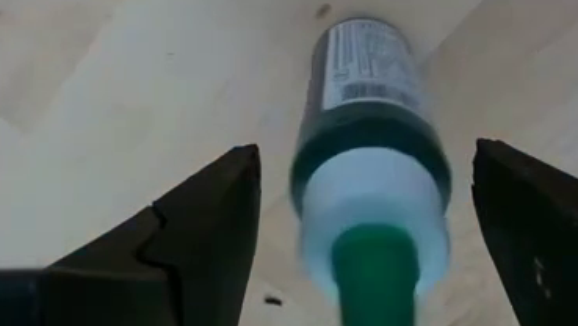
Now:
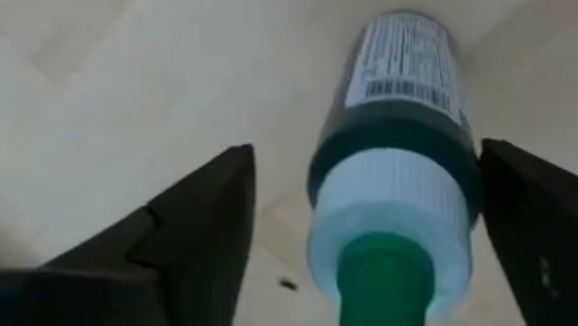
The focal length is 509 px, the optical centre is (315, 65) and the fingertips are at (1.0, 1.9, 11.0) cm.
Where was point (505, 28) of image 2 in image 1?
[456, 35]
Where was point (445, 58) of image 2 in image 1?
[408, 62]
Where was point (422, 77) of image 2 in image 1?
[391, 80]
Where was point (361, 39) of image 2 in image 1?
[325, 46]
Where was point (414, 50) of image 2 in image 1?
[380, 54]
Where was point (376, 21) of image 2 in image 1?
[338, 27]
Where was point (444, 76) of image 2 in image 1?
[409, 78]
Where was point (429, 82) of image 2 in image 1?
[398, 84]
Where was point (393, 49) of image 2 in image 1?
[361, 53]
